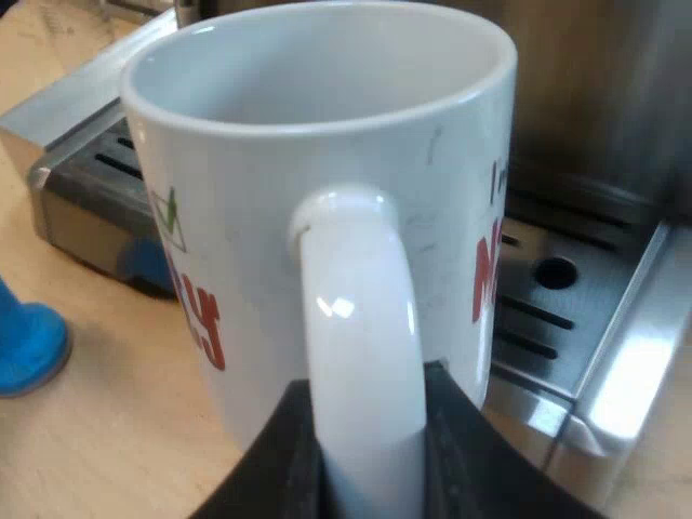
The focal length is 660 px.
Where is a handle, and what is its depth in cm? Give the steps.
Position in the image: (363, 357)
Edges: (308, 360), (420, 347)
Span in pixels = sqrt((420 - 308)**2 + (360 - 347)**2) = 113 px
Actual span ~ 1.6 cm
Distance from the camera = focal length * actual span / span in pixels = 660 * 1.6 / 113 = 9.3 cm
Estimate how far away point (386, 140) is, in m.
0.11
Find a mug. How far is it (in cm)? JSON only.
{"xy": [323, 161], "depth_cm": 11.1}
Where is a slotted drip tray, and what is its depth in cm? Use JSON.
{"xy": [563, 313], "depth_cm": 26.1}
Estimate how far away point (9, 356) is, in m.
0.32
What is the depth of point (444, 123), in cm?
11.5
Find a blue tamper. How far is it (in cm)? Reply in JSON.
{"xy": [27, 346], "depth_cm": 31.9}
